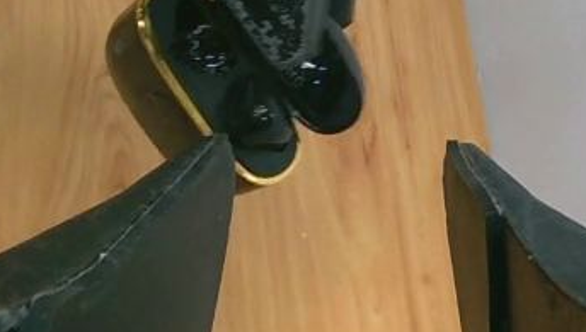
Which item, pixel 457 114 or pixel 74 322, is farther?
pixel 457 114

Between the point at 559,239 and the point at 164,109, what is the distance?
0.10 m

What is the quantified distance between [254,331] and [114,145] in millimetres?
147

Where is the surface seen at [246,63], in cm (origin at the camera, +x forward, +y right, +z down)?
(17.2, -1.1, -2.4)

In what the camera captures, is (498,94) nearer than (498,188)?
No

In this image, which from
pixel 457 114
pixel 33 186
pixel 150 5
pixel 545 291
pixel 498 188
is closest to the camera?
pixel 545 291

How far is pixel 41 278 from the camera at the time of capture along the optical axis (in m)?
0.09

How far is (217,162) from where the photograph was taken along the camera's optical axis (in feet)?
0.44

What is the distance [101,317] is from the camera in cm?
8.1

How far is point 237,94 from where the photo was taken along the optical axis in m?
0.17

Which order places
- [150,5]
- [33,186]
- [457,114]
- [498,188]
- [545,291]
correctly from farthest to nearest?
[457,114] > [33,186] > [150,5] > [498,188] > [545,291]

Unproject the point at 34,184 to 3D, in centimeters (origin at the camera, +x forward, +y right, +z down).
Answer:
(43.2, -14.3, 0.9)

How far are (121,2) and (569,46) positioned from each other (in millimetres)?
342

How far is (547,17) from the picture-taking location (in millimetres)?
574

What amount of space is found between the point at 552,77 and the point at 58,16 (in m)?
0.38

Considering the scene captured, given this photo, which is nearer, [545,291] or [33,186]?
[545,291]

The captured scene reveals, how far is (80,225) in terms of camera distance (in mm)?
104

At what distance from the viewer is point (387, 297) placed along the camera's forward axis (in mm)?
546

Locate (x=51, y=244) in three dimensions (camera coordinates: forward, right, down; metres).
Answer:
(0.099, -0.030, 0.010)

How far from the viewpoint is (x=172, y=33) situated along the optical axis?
16.7 cm

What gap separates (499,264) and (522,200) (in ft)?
0.05

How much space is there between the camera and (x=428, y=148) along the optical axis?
1.946ft

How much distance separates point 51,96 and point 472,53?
36.9 centimetres
